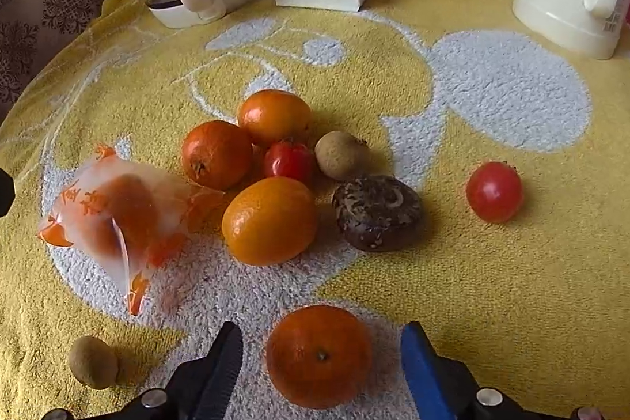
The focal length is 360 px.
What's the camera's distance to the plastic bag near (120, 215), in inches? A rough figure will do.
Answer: Its depth is about 6 inches.
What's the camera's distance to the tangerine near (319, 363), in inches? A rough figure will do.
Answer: Its depth is about 5 inches.
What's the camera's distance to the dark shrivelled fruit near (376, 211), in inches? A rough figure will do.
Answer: Its depth is about 6 inches.
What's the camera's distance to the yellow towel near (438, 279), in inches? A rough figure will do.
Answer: Its depth is about 6 inches.
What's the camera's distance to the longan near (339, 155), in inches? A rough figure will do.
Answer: Its depth is about 7 inches.
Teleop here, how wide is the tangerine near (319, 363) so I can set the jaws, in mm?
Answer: About 40 millimetres across.
